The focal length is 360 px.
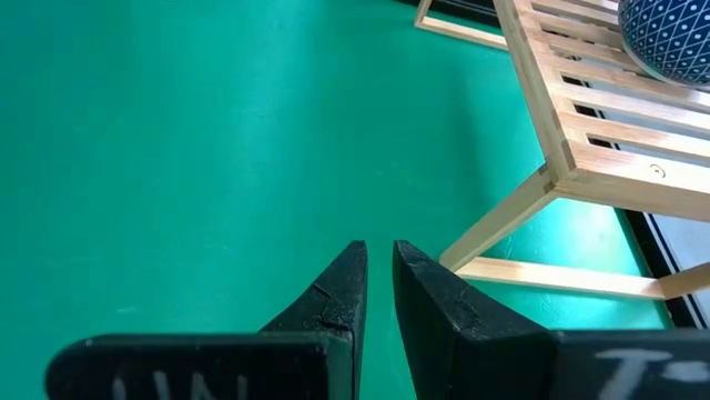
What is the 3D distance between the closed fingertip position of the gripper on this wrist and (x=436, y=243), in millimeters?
242

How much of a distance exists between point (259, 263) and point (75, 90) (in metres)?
0.244

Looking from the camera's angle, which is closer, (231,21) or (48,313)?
(48,313)

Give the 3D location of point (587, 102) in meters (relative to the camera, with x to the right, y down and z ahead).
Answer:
(0.143, -0.059, 0.218)

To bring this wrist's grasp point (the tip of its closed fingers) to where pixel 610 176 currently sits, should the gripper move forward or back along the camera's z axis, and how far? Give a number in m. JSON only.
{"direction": "forward", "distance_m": 0.080}

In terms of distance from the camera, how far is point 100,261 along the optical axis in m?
0.263

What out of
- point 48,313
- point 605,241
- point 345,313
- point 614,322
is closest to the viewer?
point 345,313

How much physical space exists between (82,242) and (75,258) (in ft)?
0.041

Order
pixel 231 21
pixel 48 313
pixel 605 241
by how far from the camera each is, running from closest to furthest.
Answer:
pixel 48 313
pixel 605 241
pixel 231 21

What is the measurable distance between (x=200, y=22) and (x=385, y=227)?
1.074 ft

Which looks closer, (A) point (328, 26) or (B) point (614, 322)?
(B) point (614, 322)

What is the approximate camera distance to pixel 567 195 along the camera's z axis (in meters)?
0.203

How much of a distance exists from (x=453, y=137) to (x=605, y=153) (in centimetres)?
23.3

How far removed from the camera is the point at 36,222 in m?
0.266

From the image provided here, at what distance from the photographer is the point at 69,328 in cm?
23.7

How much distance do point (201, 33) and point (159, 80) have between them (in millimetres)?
89

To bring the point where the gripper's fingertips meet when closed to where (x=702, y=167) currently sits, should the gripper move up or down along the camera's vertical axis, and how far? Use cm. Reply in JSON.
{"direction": "up", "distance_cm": 3.8}

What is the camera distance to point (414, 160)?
0.388m

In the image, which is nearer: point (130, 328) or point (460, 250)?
point (130, 328)

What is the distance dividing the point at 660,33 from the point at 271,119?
31.6 centimetres

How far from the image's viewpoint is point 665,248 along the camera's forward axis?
38.8cm

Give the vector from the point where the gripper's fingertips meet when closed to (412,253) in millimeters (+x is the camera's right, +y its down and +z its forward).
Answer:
(5, -4, -14)

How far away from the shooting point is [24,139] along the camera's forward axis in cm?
29.9

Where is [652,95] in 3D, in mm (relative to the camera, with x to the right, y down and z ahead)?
(206, -72, 244)

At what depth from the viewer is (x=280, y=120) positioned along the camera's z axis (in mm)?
374

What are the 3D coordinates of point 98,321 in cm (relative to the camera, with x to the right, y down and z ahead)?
(-17.2, 8.2, 24.3)

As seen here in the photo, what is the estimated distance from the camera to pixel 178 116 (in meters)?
0.347
